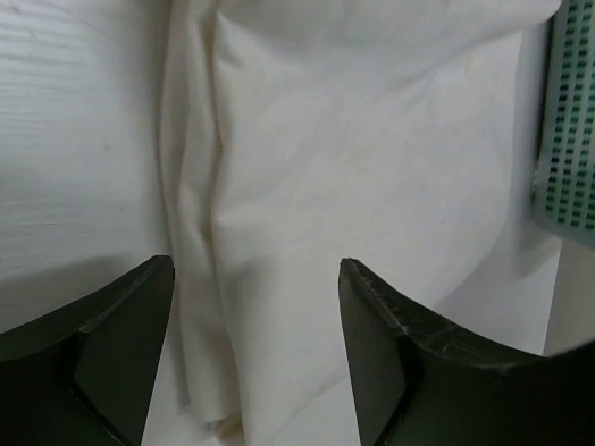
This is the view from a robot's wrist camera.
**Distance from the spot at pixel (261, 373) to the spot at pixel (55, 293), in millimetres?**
About 93 mm, straight-line.

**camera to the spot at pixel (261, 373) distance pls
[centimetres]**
The depth is 19.6 cm.

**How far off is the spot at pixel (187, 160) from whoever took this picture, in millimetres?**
Roughly 161 mm from the viewpoint.

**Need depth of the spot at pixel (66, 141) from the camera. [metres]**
0.144 m from the camera.

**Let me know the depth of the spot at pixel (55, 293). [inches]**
I'd estimate 5.9 in.

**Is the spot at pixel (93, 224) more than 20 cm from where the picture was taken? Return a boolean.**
False

